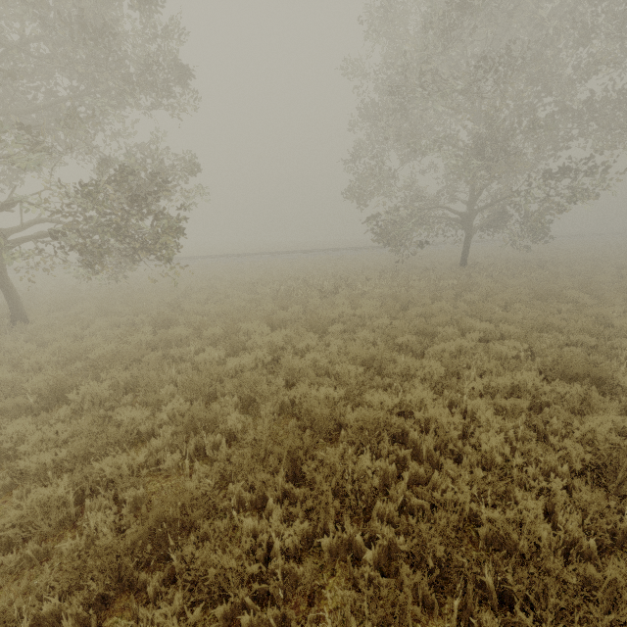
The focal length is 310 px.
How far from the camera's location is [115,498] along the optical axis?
13.8 feet

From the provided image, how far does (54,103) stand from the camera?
10.9 metres

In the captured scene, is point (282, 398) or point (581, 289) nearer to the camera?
point (282, 398)

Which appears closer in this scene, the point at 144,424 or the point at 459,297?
the point at 144,424

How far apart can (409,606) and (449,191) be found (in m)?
23.8

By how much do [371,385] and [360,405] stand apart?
951 millimetres

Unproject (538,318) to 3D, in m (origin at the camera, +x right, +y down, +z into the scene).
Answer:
(6.53, 0.16, 9.10)

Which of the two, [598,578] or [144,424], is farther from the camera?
[144,424]

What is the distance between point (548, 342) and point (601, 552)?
19.1 ft

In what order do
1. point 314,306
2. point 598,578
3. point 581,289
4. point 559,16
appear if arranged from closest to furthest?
point 598,578
point 314,306
point 581,289
point 559,16

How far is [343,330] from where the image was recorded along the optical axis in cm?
995

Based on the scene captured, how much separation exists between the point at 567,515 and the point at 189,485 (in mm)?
4123

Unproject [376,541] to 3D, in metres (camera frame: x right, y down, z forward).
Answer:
(0.64, 2.30, 3.17)

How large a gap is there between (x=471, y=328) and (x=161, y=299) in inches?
507

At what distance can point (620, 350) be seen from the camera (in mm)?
7328

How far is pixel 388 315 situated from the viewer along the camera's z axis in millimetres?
10758

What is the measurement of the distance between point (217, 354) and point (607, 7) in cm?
2193

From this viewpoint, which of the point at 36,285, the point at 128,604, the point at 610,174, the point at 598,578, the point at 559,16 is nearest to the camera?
the point at 598,578

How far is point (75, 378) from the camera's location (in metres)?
6.23

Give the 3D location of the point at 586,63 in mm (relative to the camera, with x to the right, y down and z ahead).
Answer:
(11368, -10430, 13062)

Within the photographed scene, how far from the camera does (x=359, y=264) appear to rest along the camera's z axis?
2322 cm

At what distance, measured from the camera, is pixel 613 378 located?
6.20 metres

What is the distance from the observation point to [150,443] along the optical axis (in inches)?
194
